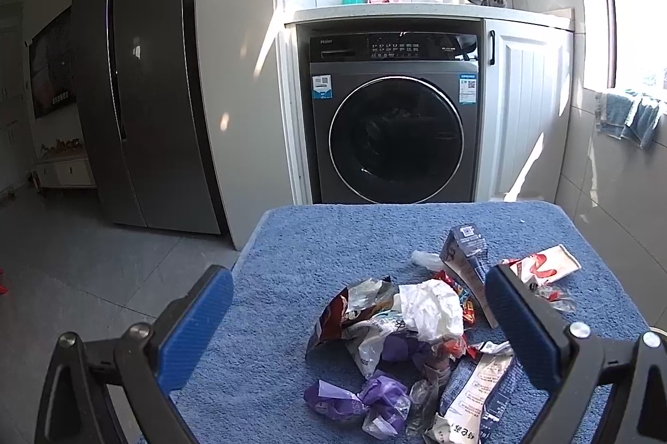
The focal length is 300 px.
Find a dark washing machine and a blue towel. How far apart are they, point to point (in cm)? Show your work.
Dark washing machine: at (394, 99), depth ≈ 98.8 cm
Blue towel: at (242, 404), depth ≈ 21.5 cm
Gap in the image plane ≈ 53.9 cm
Depth gap = 98.8 − 21.5 = 77.3 cm
Total distance = √(gap in the image plane² + depth gap²) = √(53.9² + 77.3²) = 94.2 cm
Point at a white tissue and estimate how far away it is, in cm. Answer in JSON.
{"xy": [430, 305], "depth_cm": 24.6}
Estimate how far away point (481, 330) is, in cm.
29.4
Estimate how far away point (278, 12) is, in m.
0.873
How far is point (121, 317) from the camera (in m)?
0.821
